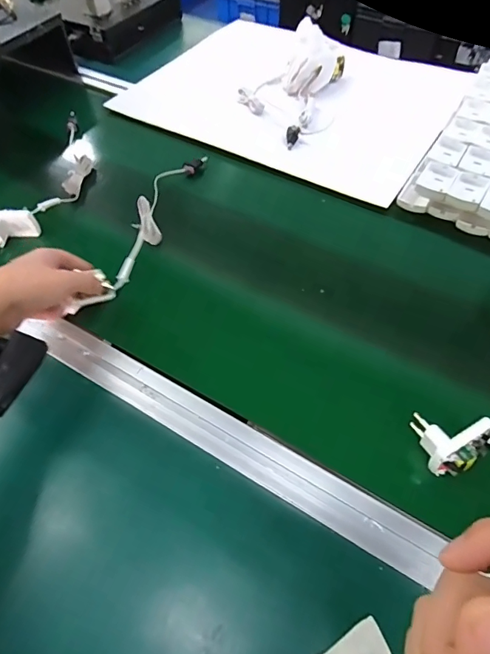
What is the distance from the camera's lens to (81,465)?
454 mm

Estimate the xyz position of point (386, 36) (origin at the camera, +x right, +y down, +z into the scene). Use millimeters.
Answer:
(750, -1540, 2336)

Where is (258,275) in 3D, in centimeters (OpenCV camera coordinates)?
(1.7, -6.4, 54.6)

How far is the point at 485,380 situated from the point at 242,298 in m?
0.280

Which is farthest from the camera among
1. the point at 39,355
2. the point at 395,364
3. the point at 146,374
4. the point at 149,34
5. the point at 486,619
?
the point at 149,34

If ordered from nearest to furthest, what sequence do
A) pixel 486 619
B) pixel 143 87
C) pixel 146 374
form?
pixel 486 619 < pixel 146 374 < pixel 143 87

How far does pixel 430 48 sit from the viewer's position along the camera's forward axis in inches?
86.07

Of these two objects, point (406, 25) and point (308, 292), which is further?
point (406, 25)

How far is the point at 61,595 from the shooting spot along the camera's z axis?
41.3 centimetres

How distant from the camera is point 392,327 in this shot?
52.2 centimetres

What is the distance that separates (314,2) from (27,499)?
277.3 centimetres

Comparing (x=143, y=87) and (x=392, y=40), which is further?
(x=392, y=40)

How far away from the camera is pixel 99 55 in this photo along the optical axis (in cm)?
87.4

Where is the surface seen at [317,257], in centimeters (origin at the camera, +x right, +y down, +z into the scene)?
(9.2, -8.8, 55.8)

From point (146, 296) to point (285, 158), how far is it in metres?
0.318

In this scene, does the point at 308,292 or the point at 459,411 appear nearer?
the point at 459,411

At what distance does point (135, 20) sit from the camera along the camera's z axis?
2.838 feet

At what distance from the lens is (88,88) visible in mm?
839

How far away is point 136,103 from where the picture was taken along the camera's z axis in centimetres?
75.5

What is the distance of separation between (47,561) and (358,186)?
0.573 m

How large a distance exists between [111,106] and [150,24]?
0.283 m

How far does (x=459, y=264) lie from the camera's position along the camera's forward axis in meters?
0.537

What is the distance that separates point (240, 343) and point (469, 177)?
364mm
